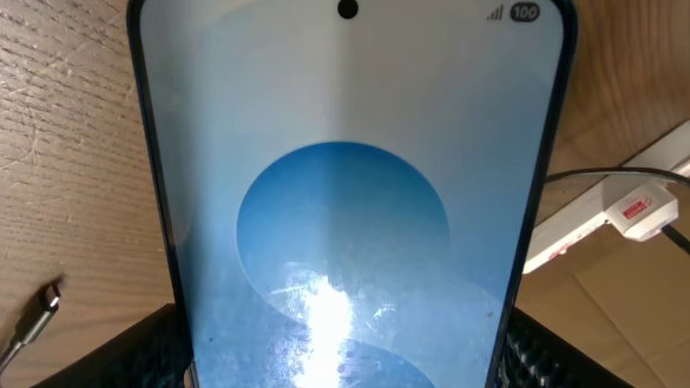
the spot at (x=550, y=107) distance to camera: 7 centimeters
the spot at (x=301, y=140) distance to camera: 7 centimeters
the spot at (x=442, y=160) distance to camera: 7 centimeters
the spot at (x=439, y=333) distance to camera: 9 centimeters
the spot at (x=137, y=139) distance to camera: 13 centimeters
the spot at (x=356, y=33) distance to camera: 6 centimeters
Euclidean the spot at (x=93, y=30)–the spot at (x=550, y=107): 11 centimeters
